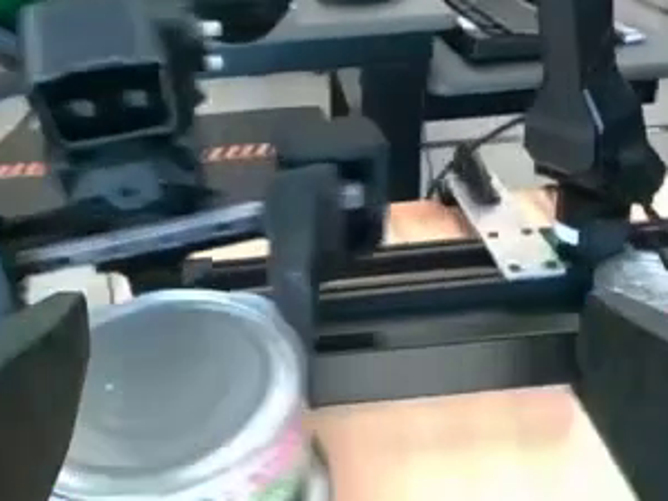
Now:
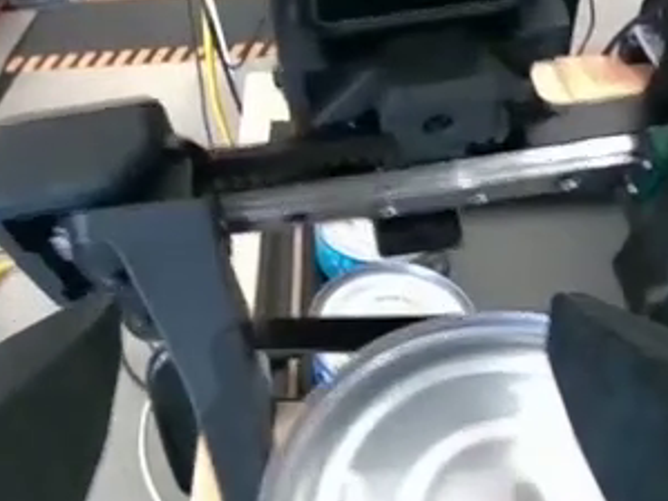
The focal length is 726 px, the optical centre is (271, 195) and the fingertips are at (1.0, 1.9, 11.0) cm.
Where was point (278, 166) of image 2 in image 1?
[50, 229]
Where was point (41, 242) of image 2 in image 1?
out of view
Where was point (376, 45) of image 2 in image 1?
[95, 153]
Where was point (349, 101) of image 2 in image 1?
[86, 186]
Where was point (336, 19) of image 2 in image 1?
[72, 139]
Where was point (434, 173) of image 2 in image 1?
[143, 229]
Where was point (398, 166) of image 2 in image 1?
[122, 226]
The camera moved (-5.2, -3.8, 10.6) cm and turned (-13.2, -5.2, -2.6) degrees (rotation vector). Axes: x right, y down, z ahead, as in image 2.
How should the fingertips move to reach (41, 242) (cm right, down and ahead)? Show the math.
Match in image 1: out of view, so can't triangulate
Depth ≈ 14.8 cm
Right of the camera = (x − centre x) × depth / focal length = (41 − 271) × 14.8 / 726 = -4.7 cm
Down from the camera = (y − centre y) × depth / focal length = (242 − 195) × 14.8 / 726 = 1.0 cm
Offset = (right, down, depth) − fingertips = (-4.7, 1.0, 14.8) − (1.0, 1.9, 11.0) = (-5.7, -0.9, 3.8) cm
If I closed now, would that point be between the fingertips? no
